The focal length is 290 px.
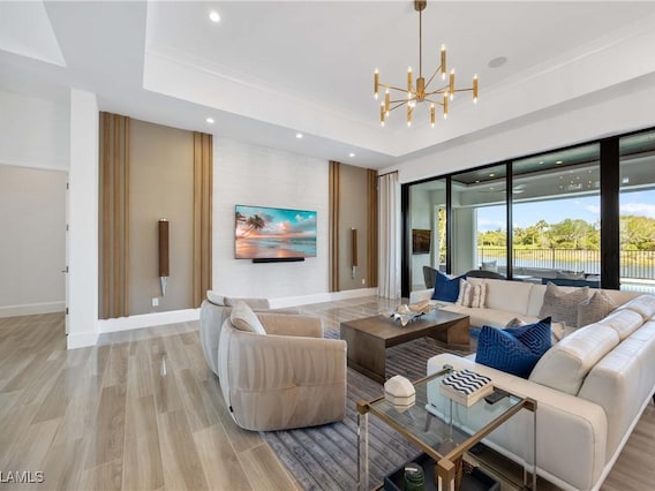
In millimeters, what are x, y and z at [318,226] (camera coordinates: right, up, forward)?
(-178, 413, 6263)

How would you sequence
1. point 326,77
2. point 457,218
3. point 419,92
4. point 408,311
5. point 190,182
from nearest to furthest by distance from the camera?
point 419,92 → point 408,311 → point 326,77 → point 190,182 → point 457,218

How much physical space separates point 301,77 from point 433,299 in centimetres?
374

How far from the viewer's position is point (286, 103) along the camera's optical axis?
15.0ft

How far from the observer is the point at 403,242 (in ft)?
22.8

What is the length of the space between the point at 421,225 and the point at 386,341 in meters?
4.65

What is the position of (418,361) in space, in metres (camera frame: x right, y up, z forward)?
(0.97, -1.23, 3.07)

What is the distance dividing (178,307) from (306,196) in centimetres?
310

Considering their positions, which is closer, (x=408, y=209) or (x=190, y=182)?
(x=190, y=182)

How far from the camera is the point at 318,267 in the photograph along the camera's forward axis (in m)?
6.29

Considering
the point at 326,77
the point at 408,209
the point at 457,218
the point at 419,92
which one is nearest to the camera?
the point at 419,92

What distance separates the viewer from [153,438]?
189 centimetres

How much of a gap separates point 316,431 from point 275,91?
440 cm

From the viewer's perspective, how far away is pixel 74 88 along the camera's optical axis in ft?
11.8

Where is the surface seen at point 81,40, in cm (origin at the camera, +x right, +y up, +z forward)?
(-229, 191, 275)

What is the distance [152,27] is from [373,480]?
4471 millimetres

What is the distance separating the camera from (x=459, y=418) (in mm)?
1364

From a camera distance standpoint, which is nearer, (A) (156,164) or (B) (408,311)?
(B) (408,311)

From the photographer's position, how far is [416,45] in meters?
3.36

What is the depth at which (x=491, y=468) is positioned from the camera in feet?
5.19

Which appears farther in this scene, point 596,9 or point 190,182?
point 190,182

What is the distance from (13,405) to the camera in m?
2.27

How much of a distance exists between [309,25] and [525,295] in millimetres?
4050
